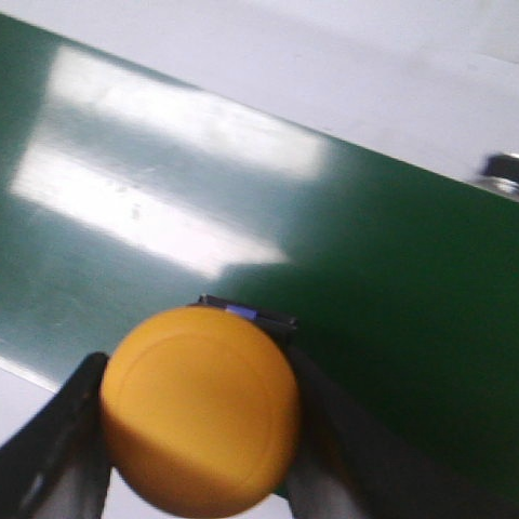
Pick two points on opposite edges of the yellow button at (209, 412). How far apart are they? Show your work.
Real span ≈ 3.5 cm
Endpoints: (103, 412), (298, 412)
Span in pixels = 298 − 103 = 195 px
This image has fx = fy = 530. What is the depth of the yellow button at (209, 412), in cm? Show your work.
Depth = focal length × real span / span in pixels = 530 × 3.5 / 195 = 9.5 cm
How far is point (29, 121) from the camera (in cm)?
24.4
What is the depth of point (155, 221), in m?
0.235
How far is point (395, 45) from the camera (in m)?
0.293
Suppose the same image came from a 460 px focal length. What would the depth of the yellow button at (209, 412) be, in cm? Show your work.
Depth = focal length × real span / span in pixels = 460 × 3.5 / 195 = 8.3 cm
